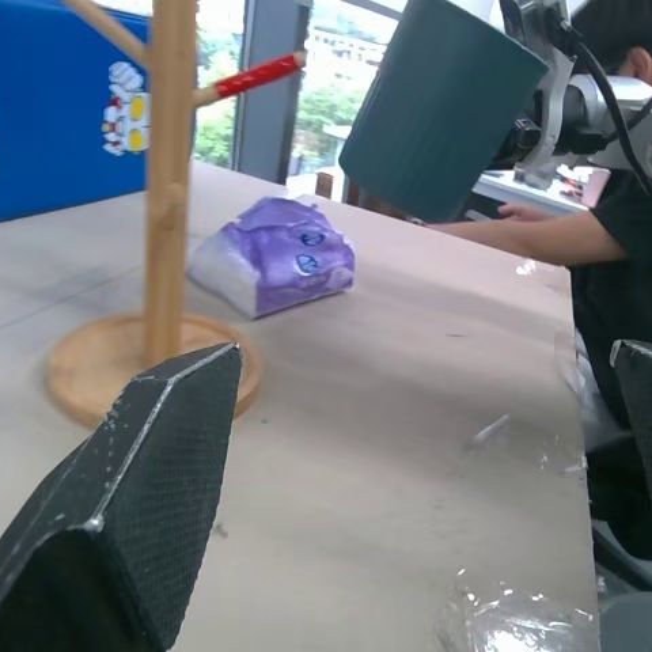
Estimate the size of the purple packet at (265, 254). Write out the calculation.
True span ≈ 8.5 cm
Opposite edges: (238, 216), (301, 303)
Span in pixels = √((301 - 238)² + (303 - 216)²) = 107 px
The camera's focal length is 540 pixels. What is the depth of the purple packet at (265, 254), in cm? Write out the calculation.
Depth = focal length · true span / span in pixels = 540 · 8.5 / 107 = 42.9 cm
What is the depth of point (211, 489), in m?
0.08
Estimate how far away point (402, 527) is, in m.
0.26
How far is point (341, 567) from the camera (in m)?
0.23
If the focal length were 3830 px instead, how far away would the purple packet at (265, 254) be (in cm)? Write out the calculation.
Depth = focal length · true span / span in pixels = 3830 · 8.5 / 107 = 304.3 cm
